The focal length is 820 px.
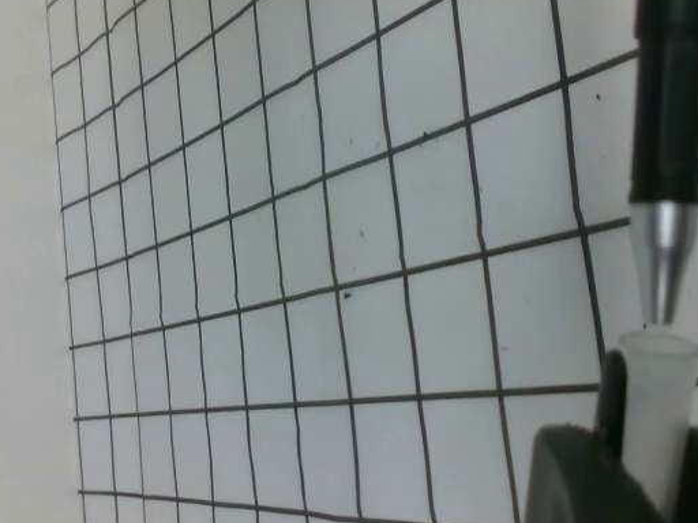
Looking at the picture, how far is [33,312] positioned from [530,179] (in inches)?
14.94

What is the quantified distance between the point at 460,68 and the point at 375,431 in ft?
0.471

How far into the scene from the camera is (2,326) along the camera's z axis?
0.521 meters

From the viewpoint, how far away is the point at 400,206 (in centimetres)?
32.3

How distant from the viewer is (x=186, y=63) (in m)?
0.451

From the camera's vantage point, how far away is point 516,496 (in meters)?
0.278

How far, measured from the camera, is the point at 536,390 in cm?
27.2

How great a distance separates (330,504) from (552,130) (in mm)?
181

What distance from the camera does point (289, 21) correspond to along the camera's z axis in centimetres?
38.0

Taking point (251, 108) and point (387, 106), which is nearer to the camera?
point (387, 106)

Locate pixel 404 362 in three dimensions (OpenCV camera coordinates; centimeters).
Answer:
(2.1, 3.9, 31.9)

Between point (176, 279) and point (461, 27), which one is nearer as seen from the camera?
point (461, 27)

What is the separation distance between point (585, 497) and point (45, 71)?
0.568m

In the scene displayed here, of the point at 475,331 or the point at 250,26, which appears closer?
the point at 475,331

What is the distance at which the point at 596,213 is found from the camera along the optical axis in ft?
0.848

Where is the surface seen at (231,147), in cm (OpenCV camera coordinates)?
(-6.0, -5.8, 41.6)

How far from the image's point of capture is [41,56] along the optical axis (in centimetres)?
57.9
